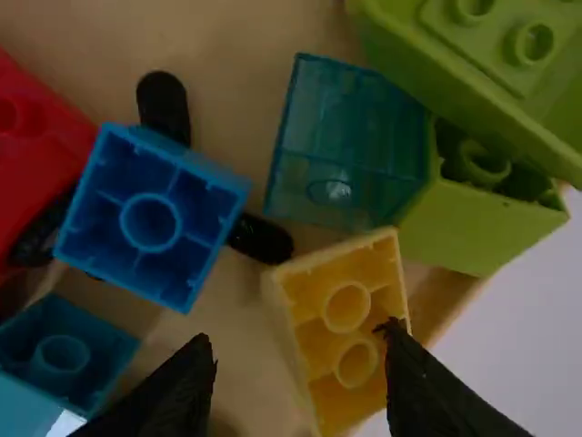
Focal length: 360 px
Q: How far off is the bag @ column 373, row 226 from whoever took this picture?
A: I can't find the bag in this picture.
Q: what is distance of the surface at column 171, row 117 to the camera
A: 91 millimetres.
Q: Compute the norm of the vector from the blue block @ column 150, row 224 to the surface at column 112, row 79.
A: 43 millimetres.
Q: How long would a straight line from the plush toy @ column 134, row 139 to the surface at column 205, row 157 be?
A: I don't see any plush toy in this image.
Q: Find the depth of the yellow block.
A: 89 millimetres.
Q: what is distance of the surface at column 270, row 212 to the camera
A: 95 millimetres.
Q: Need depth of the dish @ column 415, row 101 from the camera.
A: I'd need a view that shows the dish, and this one doesn't.
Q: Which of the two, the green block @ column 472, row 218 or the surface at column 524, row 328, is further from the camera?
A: The surface at column 524, row 328.
